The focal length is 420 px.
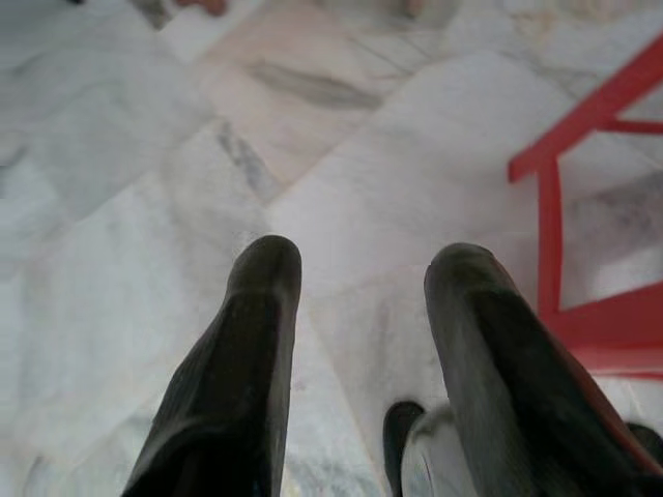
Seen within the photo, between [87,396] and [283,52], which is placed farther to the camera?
[283,52]

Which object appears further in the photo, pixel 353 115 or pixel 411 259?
pixel 353 115

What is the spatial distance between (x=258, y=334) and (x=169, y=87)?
33.35 inches

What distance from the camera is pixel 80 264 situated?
0.731m

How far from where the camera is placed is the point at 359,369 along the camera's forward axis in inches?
24.14

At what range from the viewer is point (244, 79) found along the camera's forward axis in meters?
0.775

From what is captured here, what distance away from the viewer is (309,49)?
77.9cm

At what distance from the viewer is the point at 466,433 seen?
0.078m

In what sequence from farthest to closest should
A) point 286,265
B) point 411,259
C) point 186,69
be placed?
point 186,69, point 411,259, point 286,265

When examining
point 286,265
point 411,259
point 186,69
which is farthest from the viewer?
point 186,69

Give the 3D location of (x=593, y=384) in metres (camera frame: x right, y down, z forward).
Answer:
(0.038, 0.020, 0.061)

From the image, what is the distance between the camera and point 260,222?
0.687 metres

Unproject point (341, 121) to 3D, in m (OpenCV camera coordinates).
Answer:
(0.013, -0.217, 0.722)

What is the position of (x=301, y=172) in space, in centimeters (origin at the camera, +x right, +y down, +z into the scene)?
(-5.3, -12.6, 70.1)

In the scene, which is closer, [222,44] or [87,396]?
[87,396]

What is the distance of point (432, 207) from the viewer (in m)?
0.660

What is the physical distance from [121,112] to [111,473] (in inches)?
24.58

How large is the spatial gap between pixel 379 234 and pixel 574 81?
0.419m

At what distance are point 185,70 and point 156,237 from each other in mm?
331

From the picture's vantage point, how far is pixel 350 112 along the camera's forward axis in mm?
726

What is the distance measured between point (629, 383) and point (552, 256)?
0.243m

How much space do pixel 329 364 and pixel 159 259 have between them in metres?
0.335

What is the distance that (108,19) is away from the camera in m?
0.833
